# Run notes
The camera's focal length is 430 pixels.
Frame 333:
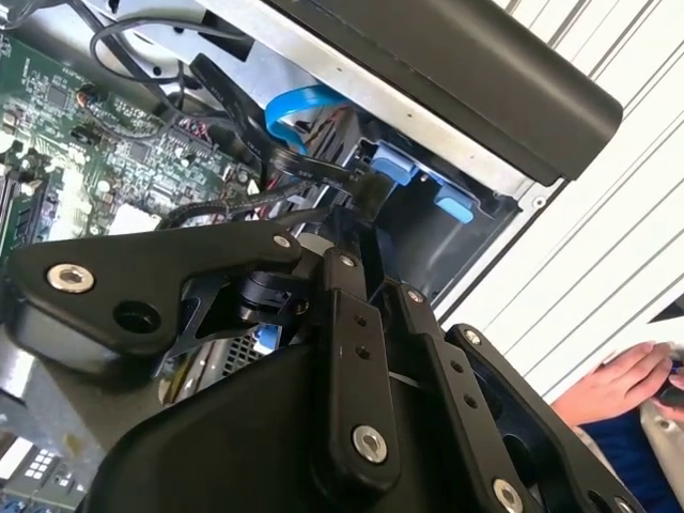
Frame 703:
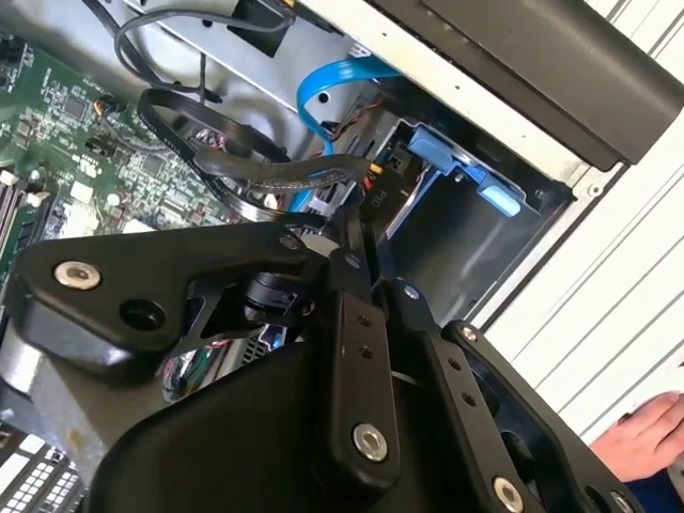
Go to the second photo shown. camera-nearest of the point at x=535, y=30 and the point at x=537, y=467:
the point at x=537, y=467
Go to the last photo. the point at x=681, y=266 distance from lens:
13.4 inches
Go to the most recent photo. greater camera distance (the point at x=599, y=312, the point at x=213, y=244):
the point at x=599, y=312
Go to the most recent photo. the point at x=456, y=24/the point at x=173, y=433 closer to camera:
the point at x=173, y=433
